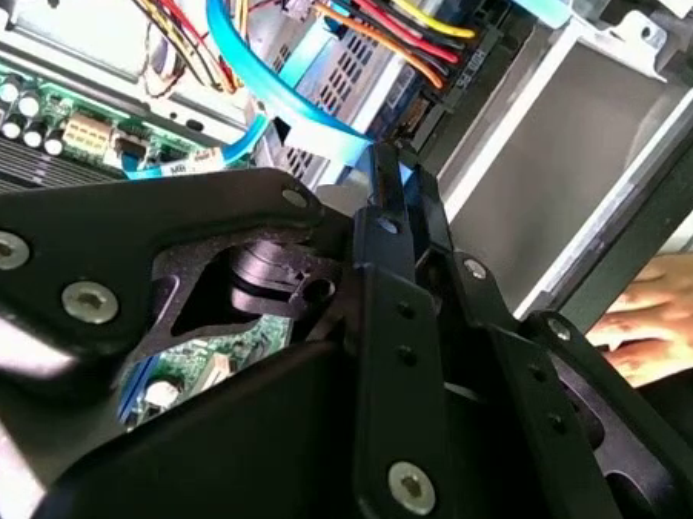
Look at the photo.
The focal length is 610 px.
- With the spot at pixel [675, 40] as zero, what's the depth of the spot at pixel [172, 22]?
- 4.4 cm
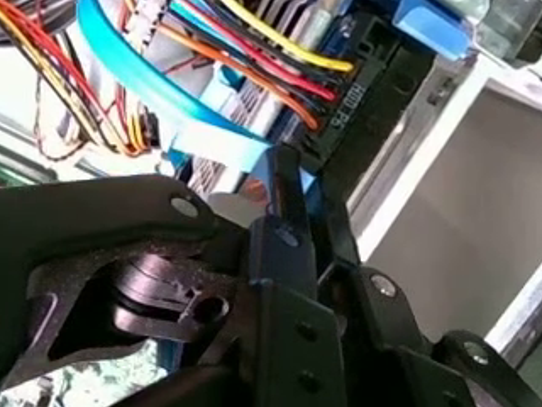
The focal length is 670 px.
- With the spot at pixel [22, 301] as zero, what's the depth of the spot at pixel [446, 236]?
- 18.7 cm
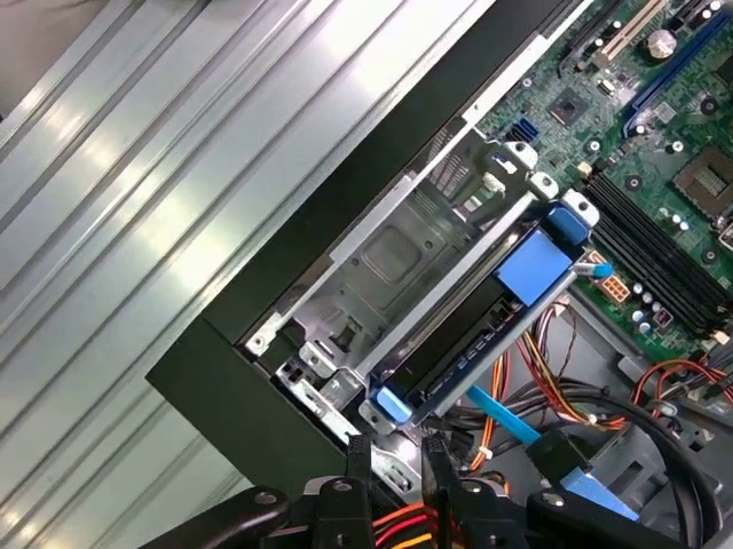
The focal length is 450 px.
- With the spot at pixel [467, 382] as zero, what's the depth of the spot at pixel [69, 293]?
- 16.7 cm
